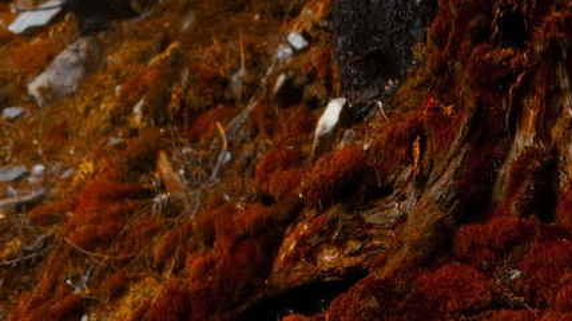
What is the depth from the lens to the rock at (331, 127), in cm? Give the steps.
Opposite edges: (346, 98), (313, 157)
Real size across the line of sight ≈ 44.8 cm
Size in the image = √((346 − 313)² + (157 − 98)²) = 68 px
Focal length ≈ 610 px
Depth = focal length × real size ÷ size in the image = 610 × 44.8 ÷ 68 = 401.9 cm
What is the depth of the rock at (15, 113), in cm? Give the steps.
Opposite edges: (1, 113), (26, 112)
Real size across the line of sight ≈ 27.4 cm
Size in the image = √((26 − 1)² + (113 − 112)²) = 25 px
Depth = focal length × real size ÷ size in the image = 610 × 27.4 ÷ 25 = 668.6 cm
